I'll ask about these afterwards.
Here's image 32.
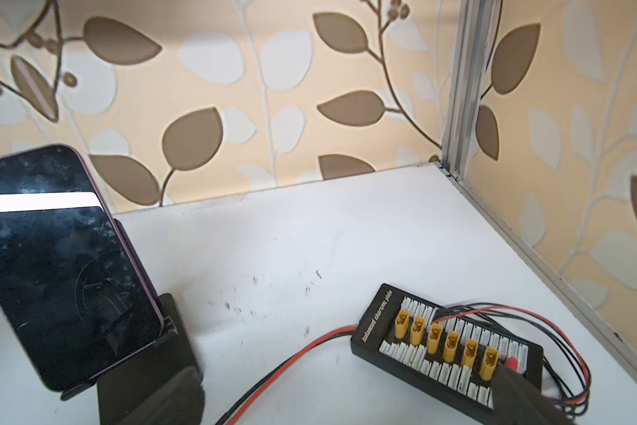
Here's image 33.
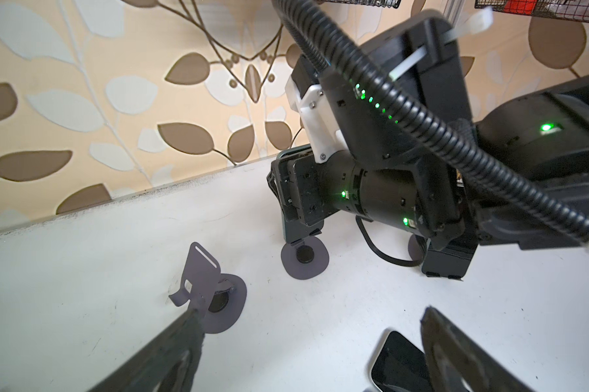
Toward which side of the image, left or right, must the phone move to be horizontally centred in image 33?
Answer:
Left
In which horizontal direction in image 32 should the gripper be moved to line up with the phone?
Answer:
Left
